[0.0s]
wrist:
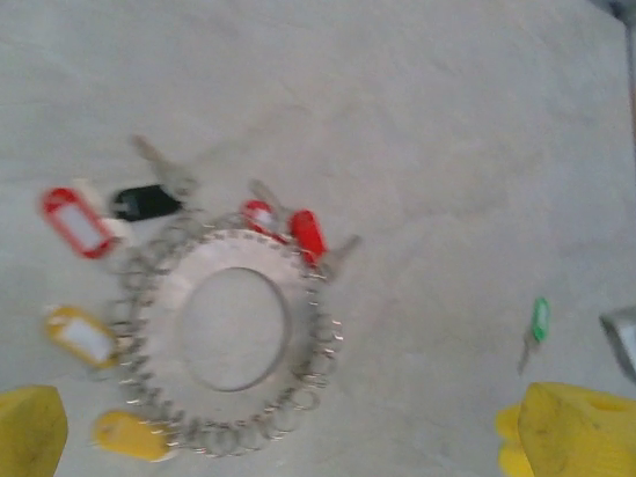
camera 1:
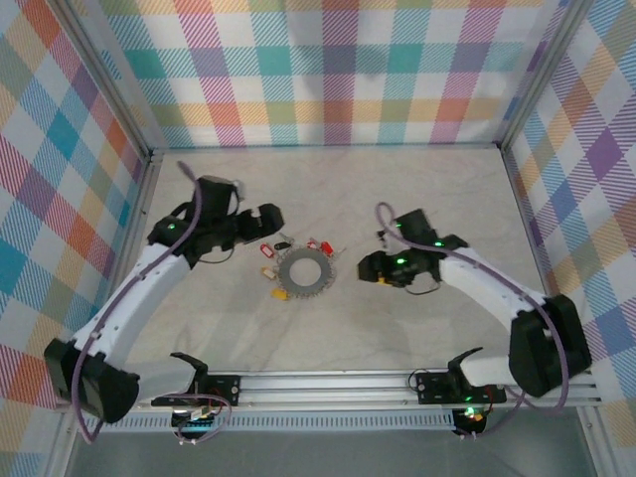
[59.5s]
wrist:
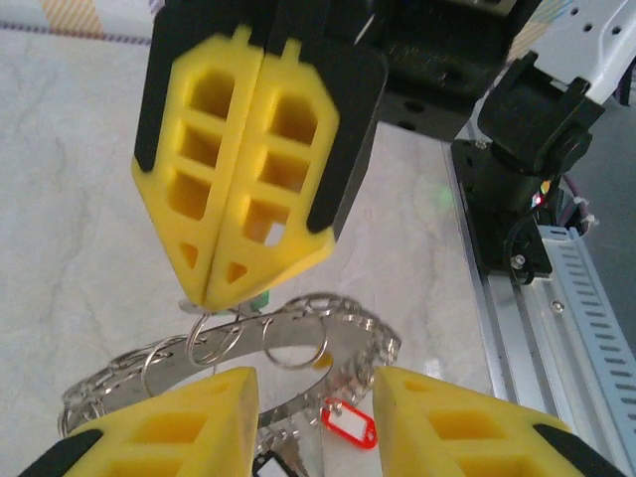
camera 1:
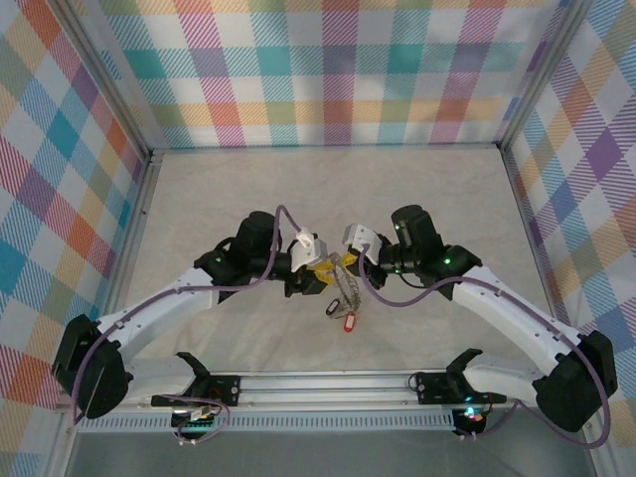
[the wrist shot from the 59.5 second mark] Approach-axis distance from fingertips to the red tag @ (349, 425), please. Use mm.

122 millimetres

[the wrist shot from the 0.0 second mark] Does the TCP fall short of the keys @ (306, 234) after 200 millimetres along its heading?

yes

